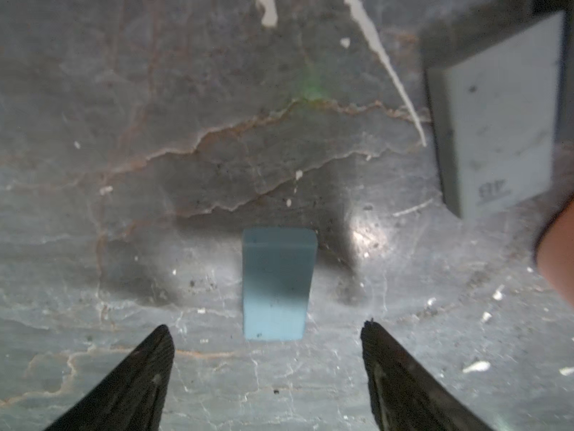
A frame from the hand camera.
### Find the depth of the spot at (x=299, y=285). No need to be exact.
9 cm

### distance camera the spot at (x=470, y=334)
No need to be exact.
12 cm

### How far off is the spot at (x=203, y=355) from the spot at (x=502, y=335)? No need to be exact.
14 cm

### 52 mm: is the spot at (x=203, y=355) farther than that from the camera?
yep

